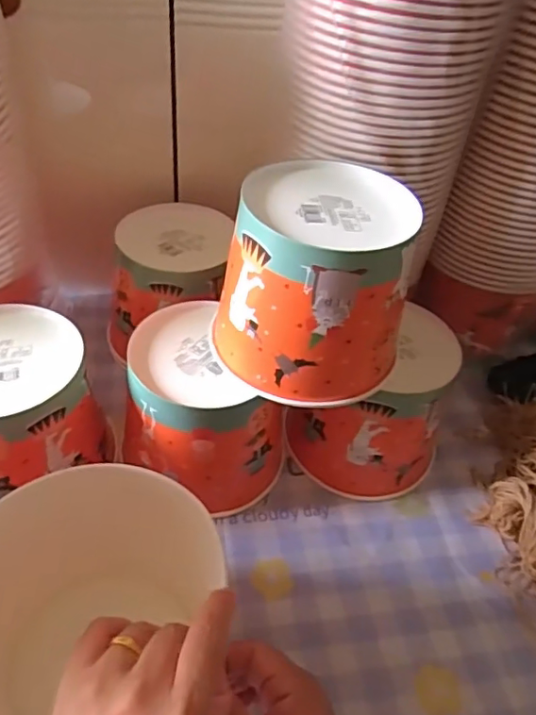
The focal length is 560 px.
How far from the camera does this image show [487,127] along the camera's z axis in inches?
19.50

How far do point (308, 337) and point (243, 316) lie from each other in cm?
5.2

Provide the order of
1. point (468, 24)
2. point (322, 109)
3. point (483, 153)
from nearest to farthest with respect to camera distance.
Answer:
point (468, 24) → point (322, 109) → point (483, 153)

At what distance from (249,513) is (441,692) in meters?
0.21

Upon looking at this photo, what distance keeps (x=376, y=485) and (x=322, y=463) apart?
0.177ft

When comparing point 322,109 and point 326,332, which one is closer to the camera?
point 326,332

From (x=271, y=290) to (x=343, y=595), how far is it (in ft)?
0.88

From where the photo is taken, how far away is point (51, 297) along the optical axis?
0.62m

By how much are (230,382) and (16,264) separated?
0.23 meters

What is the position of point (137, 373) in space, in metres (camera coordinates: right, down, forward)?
(-0.106, 0.013, 0.452)

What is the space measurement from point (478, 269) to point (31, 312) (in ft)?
1.43

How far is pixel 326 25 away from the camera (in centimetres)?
40.5

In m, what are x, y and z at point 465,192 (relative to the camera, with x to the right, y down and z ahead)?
(0.190, -0.158, 0.536)

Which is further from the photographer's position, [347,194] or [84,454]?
[84,454]

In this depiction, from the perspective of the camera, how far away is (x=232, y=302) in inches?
16.82

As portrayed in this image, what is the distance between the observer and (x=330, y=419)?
507 millimetres

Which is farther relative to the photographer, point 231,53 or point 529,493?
point 231,53

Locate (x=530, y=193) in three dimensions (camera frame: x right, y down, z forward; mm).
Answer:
(239, -149, 507)

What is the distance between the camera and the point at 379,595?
476 mm

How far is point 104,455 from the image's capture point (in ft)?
1.71

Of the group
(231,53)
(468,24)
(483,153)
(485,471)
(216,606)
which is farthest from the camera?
(231,53)

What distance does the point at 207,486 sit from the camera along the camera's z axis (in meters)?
0.48

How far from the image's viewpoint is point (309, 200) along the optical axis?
41.8 centimetres
